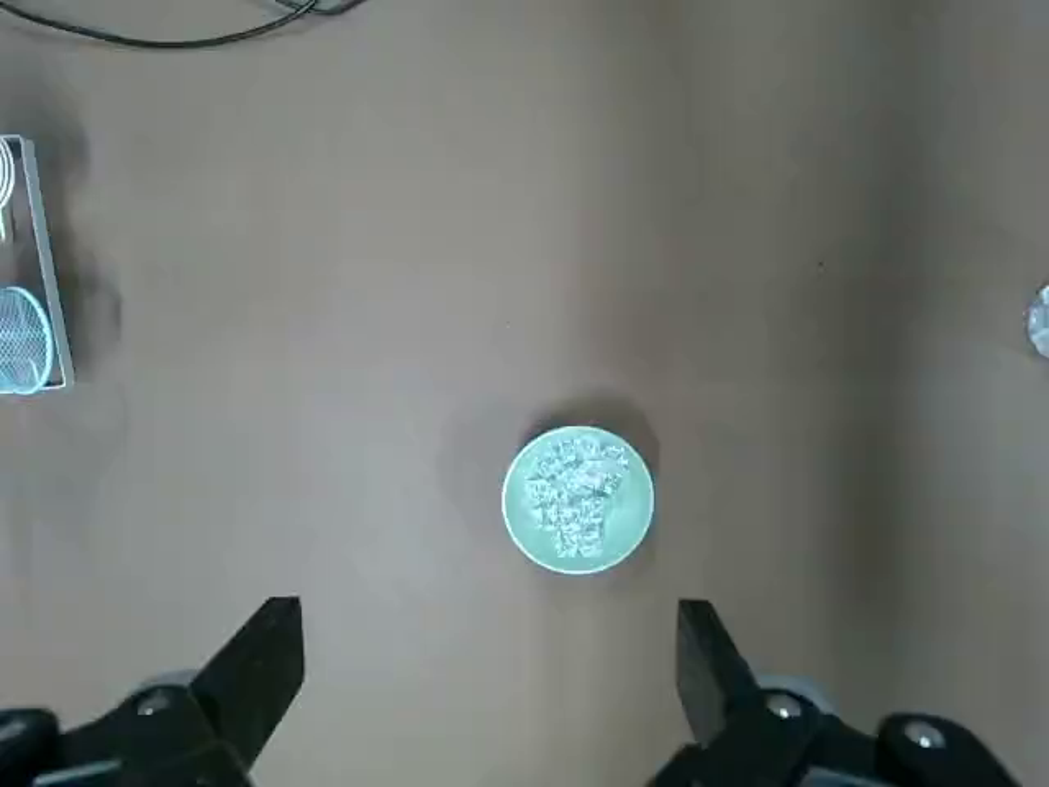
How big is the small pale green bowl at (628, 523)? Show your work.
True size ~ 14.0 cm
Opposite edges: (502, 500), (653, 500)
Size in the image = 653 - 502 = 151 px
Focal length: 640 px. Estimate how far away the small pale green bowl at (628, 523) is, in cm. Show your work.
Depth = focal length * true size / size in the image = 640 * 14.0 / 151 = 59.3 cm
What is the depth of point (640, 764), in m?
0.644
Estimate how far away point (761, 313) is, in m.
0.608
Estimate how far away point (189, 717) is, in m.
0.094
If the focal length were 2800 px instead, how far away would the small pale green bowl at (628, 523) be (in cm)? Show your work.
Depth = focal length * true size / size in the image = 2800 * 14.0 / 151 = 259.6 cm
